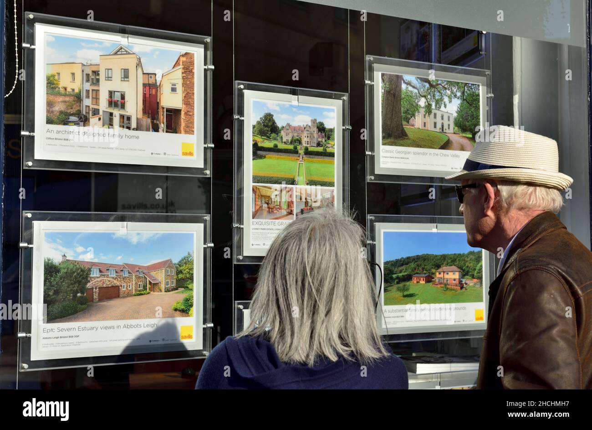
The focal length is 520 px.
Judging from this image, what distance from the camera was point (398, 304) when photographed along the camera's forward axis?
2.68m

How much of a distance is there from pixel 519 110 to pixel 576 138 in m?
0.35

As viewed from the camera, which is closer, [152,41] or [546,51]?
[152,41]

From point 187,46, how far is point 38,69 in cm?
63

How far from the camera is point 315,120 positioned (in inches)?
100

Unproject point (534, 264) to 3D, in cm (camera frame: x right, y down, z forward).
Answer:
(83, 17, 181)

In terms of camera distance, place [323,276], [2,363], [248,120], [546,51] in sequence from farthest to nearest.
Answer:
1. [546,51]
2. [248,120]
3. [2,363]
4. [323,276]

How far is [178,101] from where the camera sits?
2.32 m

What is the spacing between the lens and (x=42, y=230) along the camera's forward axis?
209 cm

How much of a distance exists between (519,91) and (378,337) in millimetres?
1916

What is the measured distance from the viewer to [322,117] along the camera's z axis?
2551 millimetres

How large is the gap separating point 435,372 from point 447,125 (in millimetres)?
1312

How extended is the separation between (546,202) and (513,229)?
0.18m

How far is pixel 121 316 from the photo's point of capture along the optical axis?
7.17ft

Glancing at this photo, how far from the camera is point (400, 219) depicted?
2.71m

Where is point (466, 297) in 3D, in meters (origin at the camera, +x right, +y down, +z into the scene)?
(0.93, 0.45, 2.84)

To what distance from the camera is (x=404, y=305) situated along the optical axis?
2.69 meters

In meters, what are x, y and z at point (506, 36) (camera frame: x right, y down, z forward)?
(1.16, -0.98, 2.86)

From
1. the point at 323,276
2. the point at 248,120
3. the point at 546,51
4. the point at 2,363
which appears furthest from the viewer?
the point at 546,51

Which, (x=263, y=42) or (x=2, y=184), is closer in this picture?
(x=2, y=184)

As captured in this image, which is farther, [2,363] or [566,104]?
[566,104]

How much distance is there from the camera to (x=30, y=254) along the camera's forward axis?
81.5 inches

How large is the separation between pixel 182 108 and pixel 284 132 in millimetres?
493
